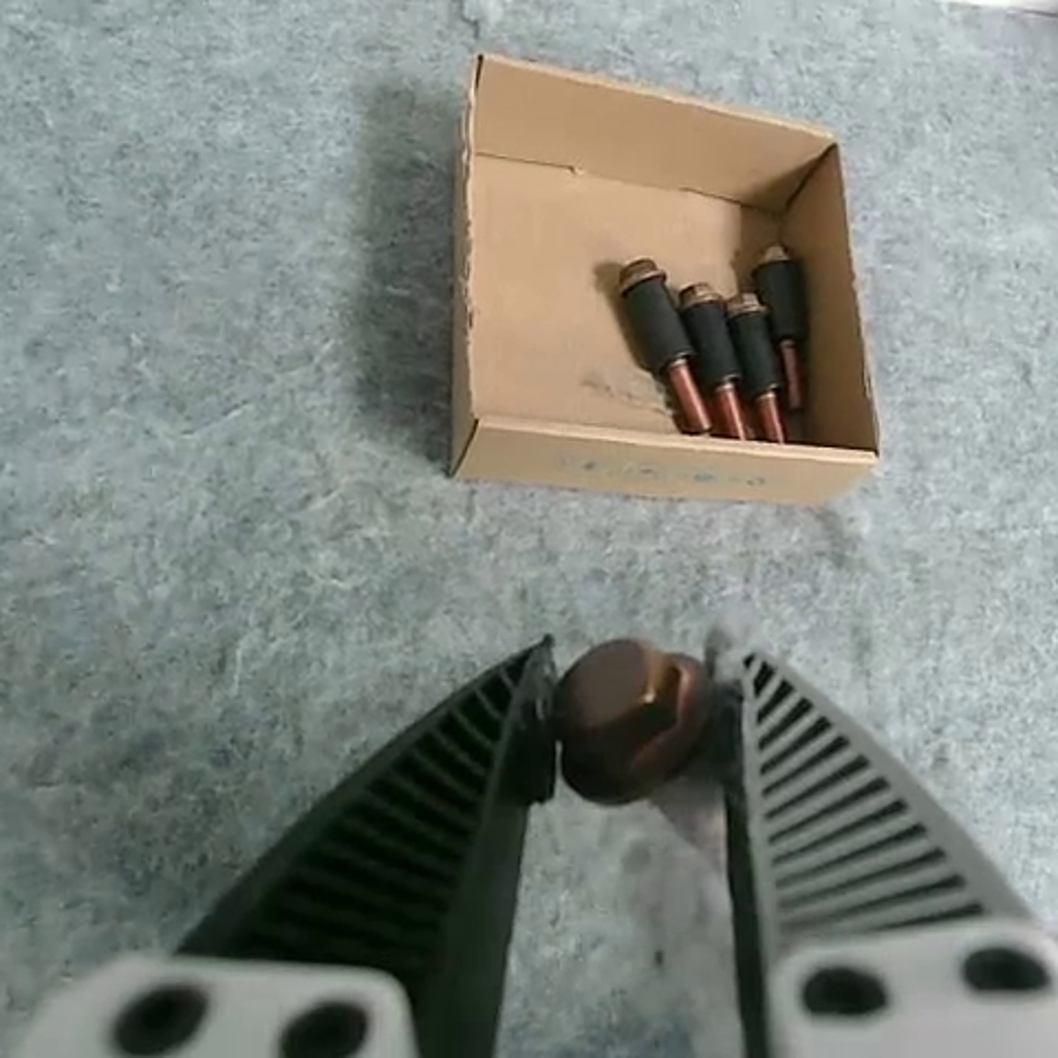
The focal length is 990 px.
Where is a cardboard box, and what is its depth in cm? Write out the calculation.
Pixel: (657, 470)
Edge pixels: (659, 497), (679, 97)
Apparent span = √((679 - 659)² + (497 - 97)²) = 400 px
Physical span ≈ 16.0 cm
Distance from the camera = focal length · physical span / apparent span = 990 · 16.0 / 400 = 39.6 cm
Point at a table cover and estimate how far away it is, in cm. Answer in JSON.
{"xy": [170, 549], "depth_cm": 32.7}
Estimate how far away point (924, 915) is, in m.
0.08
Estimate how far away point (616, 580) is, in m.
0.37
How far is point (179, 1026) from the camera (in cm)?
7.2
